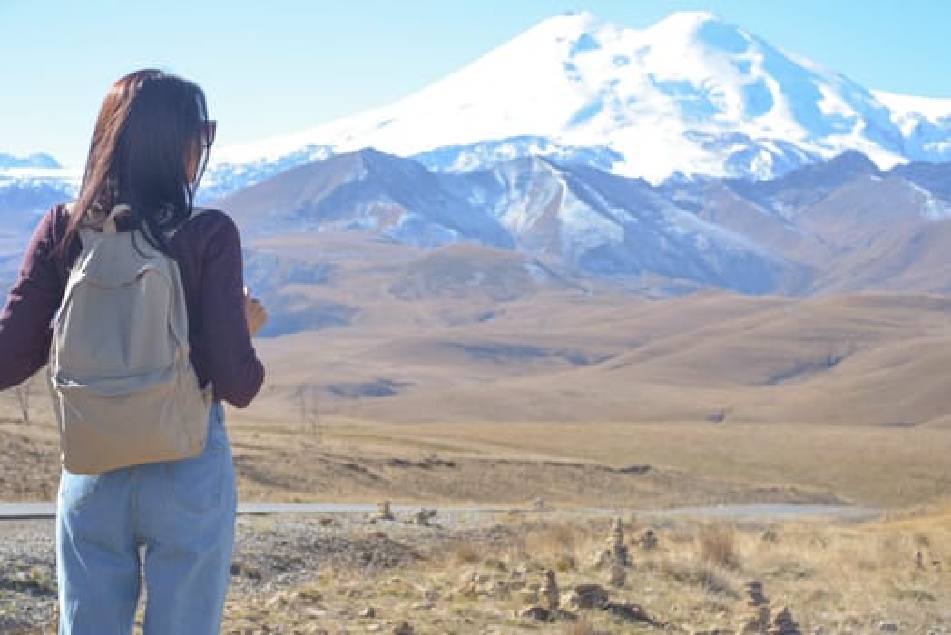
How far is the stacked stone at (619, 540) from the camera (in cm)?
1204.7
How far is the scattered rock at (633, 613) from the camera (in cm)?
971.1
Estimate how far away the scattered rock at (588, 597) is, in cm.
969.5
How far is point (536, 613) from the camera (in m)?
9.184
